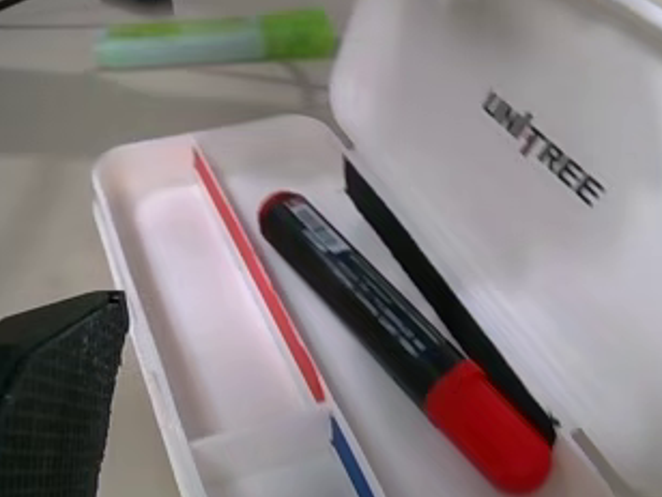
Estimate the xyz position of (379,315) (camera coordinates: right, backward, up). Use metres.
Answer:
(0.013, -0.227, -0.018)

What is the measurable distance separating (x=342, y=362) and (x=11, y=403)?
0.164 metres

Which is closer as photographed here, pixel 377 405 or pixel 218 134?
pixel 377 405

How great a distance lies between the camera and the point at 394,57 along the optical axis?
0.911 ft

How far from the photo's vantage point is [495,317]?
0.222 m

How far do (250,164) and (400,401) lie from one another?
115 millimetres

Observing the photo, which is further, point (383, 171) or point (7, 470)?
point (383, 171)

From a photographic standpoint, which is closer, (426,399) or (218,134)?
(426,399)

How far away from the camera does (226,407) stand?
219mm

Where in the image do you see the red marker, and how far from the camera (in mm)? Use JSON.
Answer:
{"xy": [403, 345], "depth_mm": 218}

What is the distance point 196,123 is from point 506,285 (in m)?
0.158

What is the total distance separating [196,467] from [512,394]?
0.077 m

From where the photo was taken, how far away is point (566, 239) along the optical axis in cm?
20.8

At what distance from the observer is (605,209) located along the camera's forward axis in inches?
7.73

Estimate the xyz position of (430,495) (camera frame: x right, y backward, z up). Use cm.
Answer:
(2.4, -19.8, -5.8)

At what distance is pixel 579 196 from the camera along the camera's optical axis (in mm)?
204

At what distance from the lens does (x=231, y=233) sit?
0.265 meters

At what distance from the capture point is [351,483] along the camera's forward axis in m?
0.200
